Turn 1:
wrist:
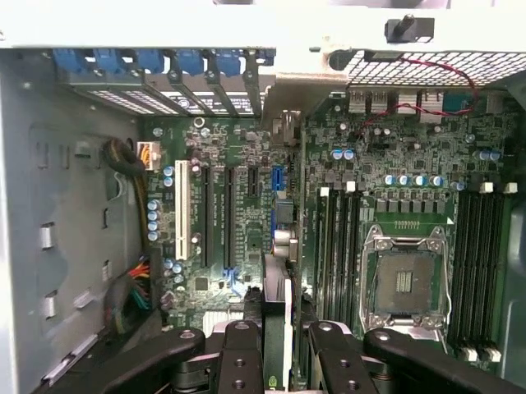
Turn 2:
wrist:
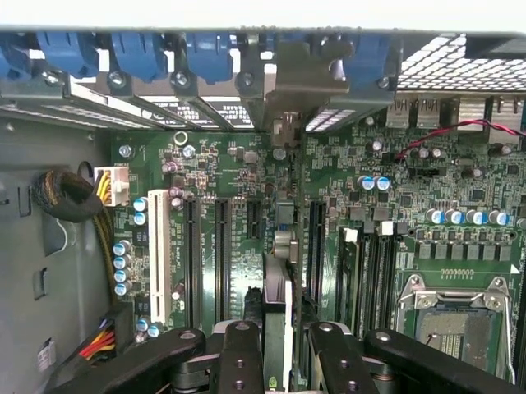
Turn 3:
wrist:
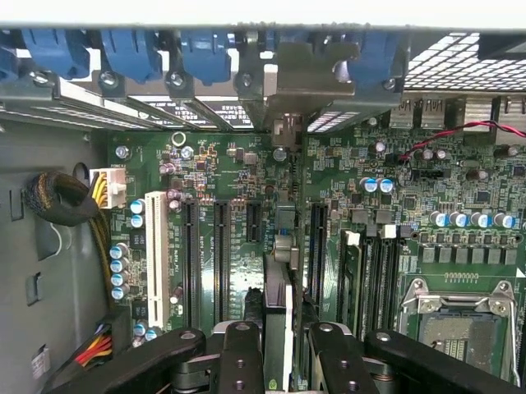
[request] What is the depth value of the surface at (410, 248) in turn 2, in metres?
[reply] 0.213
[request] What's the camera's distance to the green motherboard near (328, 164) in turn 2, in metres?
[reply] 0.208
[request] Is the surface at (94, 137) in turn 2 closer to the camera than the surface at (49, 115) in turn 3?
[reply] no
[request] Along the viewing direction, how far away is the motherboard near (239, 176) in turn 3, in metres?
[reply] 0.205
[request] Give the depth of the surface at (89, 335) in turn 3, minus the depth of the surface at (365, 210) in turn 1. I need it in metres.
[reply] -0.083
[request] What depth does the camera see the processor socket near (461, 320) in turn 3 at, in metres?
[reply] 0.211
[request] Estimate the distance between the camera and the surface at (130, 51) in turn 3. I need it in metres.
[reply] 0.080
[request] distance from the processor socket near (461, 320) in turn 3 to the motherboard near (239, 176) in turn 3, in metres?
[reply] 0.174
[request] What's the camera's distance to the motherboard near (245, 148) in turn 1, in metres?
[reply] 0.282
